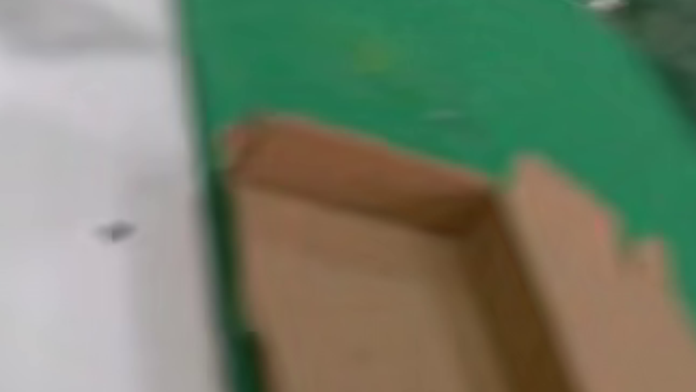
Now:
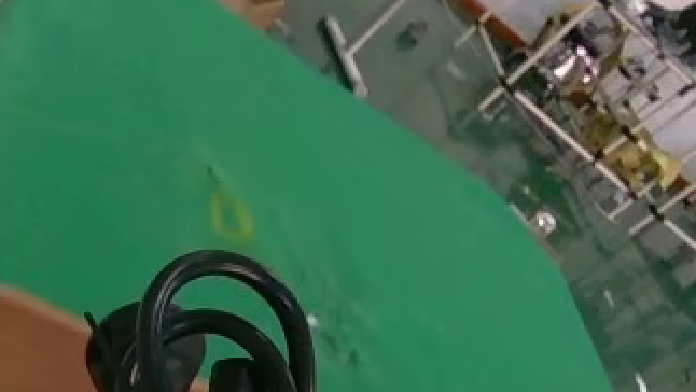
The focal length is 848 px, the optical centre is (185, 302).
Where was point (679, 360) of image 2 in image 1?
out of view
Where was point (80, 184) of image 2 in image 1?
[268, 52]
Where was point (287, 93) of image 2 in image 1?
out of view
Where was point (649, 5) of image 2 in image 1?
out of view
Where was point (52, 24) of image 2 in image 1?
out of view
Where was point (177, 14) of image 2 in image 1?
out of view
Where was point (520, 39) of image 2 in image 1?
out of view
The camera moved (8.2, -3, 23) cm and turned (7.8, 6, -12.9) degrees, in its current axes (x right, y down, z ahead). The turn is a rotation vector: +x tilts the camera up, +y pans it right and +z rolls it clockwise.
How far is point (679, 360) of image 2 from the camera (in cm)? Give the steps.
Same point in image 1: out of view, so can't triangulate
Depth ≈ 361.9 cm
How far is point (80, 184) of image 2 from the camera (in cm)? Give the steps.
Same point in image 1: (268, 52)
Lens distortion: small
Corrected for the turn = (268, 52) rotated by (-7.8, -6, 12.9) degrees = (217, 188)
Disparity in x = 217 - 80 = 137 px
Pixels from centre = 217 - 185 = 32 px
Depth = (focal length · move right - pixels from centre · move ahead) / disparity = (848 · 8.2 - 32 · 23) / 137 = (6953.6 - 736) / 137 = 6217.6 / 137 = 45.4 cm
